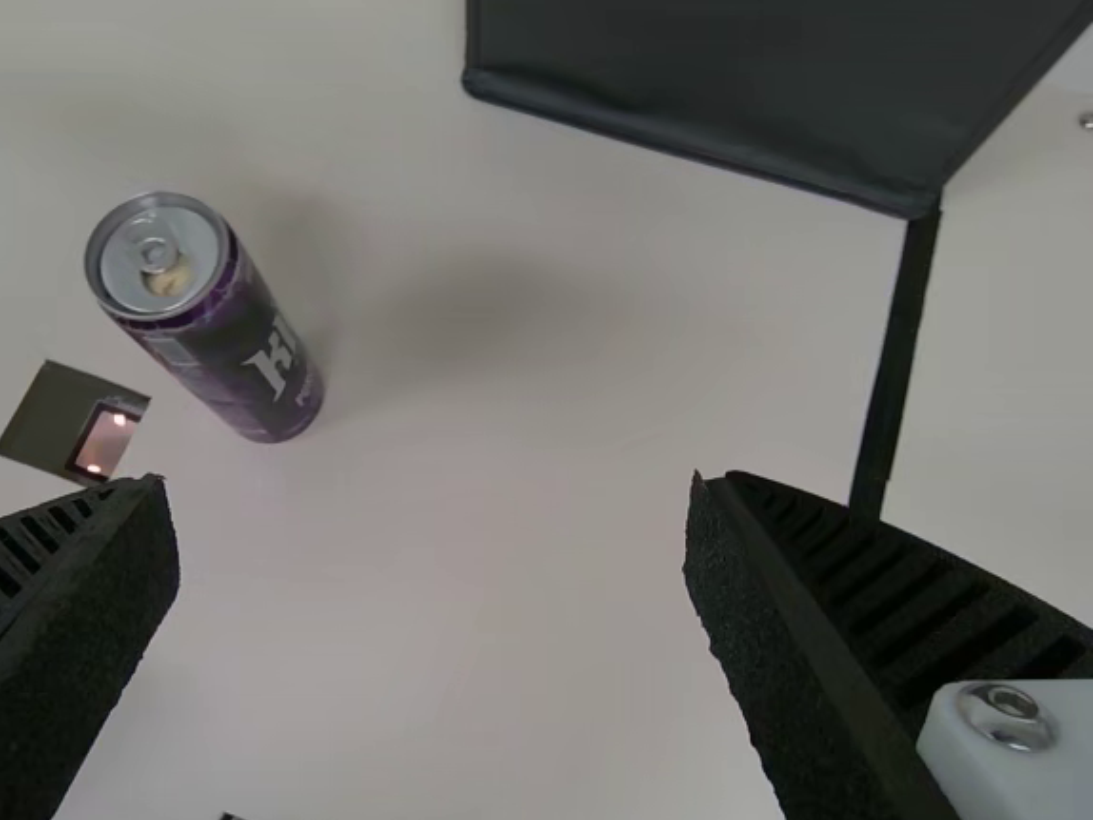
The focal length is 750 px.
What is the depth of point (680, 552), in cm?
39.1
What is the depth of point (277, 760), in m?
0.36
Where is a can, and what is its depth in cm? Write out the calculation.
Location: (172, 276)
Edges: (164, 364), (256, 272)
Size in the image = √((256 − 164)² + (364 − 272)²) = 130 px
Physical size ≈ 5.1 cm
Distance = focal length × physical size ÷ size in the image = 750 × 5.1 ÷ 130 = 29.4 cm
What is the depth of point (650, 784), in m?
0.36
